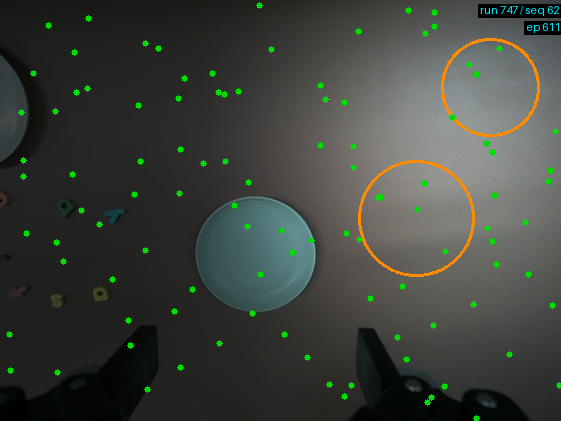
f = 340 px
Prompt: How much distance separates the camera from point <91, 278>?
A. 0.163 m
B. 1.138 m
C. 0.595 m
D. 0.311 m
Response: C

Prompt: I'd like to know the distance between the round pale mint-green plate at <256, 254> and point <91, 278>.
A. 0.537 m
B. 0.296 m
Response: B

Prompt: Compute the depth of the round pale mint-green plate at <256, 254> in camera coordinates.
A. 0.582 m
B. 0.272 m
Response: A

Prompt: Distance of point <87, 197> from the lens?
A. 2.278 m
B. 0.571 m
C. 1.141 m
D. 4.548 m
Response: B

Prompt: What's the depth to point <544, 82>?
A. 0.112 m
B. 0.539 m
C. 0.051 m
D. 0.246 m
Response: B

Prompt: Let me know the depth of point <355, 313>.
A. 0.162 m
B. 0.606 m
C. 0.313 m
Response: B

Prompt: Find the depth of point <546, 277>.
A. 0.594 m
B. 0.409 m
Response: A

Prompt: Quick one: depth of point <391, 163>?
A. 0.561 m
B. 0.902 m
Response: A

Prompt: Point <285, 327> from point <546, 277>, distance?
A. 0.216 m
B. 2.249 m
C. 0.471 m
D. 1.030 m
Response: C

